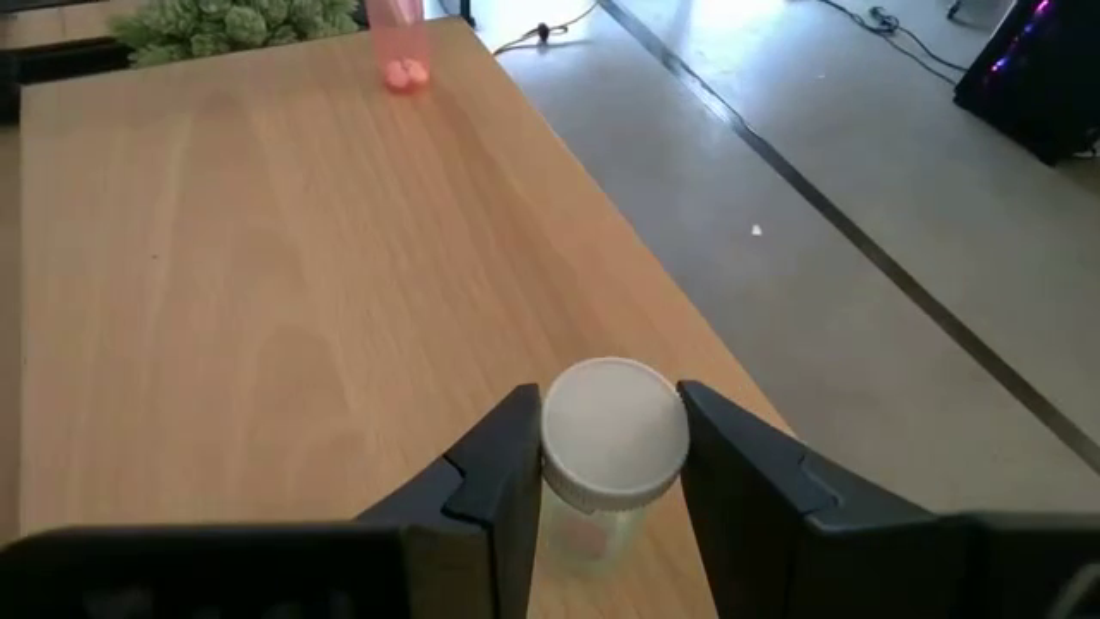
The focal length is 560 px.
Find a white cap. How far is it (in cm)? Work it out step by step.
Pixel: (612, 406)
Endpoints: (615, 358), (615, 509)
Apparent size = 509 - 358 = 151 px
Real size: about 2.5 cm
Distance = focal length * real size / apparent size = 560 * 2.5 / 151 = 9.3 cm
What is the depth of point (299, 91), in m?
0.24
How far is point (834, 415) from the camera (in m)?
1.25
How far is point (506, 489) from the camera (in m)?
0.07
